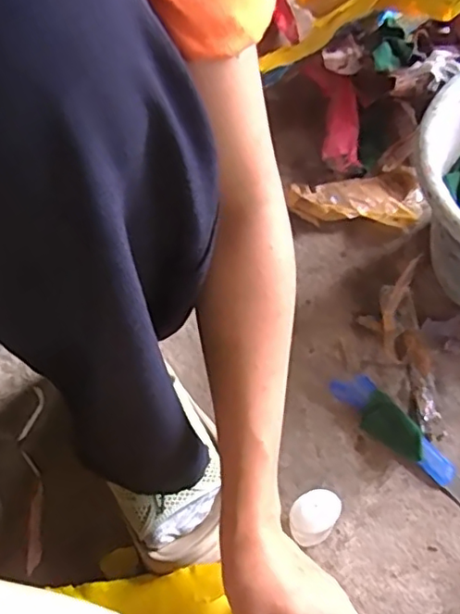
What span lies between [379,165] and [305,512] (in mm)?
408

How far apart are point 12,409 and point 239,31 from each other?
43.0cm

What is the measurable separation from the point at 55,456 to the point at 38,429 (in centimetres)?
3.0

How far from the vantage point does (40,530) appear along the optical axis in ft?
1.617

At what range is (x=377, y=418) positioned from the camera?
507 mm

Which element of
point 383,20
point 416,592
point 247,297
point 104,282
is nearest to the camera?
point 104,282

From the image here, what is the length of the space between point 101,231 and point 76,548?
366 mm

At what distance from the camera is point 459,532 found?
1.545ft

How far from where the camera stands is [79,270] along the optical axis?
23.7 cm

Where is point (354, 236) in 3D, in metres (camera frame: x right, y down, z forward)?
(0.132, -0.073, 0.618)

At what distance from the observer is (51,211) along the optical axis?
208mm

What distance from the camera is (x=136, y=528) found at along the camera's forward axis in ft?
1.475

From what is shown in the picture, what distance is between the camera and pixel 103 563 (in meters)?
0.477

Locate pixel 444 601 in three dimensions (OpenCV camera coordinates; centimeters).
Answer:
(17.7, 24.3, 44.6)

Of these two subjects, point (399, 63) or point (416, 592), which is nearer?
point (416, 592)

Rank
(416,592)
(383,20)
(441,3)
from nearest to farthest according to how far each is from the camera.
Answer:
(416,592)
(441,3)
(383,20)

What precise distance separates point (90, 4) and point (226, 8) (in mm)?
64

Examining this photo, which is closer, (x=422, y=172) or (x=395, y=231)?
(x=422, y=172)

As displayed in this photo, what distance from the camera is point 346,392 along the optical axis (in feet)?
1.729

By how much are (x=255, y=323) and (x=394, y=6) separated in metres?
0.461

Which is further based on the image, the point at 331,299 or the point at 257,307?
the point at 331,299

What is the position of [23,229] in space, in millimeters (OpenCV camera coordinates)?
(-73, -27, 216)

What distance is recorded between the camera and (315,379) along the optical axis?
1.773 ft
